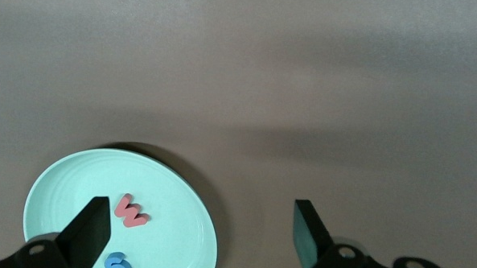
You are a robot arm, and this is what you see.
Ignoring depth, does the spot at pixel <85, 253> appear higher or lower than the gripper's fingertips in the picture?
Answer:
lower
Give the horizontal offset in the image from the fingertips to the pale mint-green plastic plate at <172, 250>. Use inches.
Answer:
1.7 in to the left
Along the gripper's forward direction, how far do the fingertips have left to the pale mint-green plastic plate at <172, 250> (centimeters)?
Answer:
approximately 15.7 cm
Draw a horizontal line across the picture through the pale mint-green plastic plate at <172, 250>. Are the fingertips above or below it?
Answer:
above
